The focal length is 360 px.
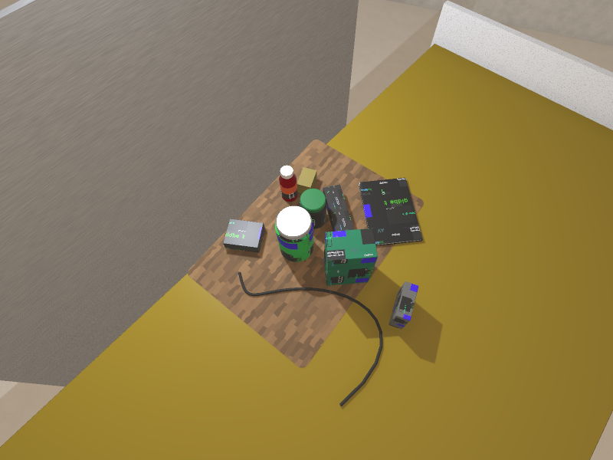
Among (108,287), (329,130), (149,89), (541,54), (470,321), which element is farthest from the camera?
(329,130)

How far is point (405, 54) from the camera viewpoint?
2482 millimetres

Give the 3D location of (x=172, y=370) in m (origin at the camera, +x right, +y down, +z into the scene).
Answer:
(-0.281, 0.294, 0.751)

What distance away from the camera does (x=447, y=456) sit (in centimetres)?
67.0

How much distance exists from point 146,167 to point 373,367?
2.583 feet

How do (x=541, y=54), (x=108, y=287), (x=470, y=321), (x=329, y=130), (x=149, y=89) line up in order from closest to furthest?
(x=470, y=321) < (x=149, y=89) < (x=541, y=54) < (x=108, y=287) < (x=329, y=130)

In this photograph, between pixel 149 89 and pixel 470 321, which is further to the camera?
pixel 149 89

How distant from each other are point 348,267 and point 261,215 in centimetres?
29.4

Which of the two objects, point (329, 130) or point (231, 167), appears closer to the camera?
point (231, 167)

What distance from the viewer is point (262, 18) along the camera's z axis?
3.287 ft

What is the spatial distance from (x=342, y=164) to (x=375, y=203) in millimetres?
152

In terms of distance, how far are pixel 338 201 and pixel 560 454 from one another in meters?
0.661

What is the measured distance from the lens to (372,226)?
87.8cm

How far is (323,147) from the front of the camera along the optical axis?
3.296ft

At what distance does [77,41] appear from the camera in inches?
26.92

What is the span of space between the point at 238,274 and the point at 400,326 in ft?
1.245

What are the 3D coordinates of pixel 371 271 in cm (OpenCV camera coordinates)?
(13.6, 8.6, 75.7)

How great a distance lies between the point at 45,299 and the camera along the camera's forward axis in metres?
1.008

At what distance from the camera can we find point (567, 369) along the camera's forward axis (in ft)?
2.400

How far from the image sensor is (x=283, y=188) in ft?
2.876

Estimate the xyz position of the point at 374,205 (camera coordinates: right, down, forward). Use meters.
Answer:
(0.171, -0.063, 0.905)

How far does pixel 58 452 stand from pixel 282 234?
599 millimetres

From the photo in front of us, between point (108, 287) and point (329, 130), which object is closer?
point (108, 287)
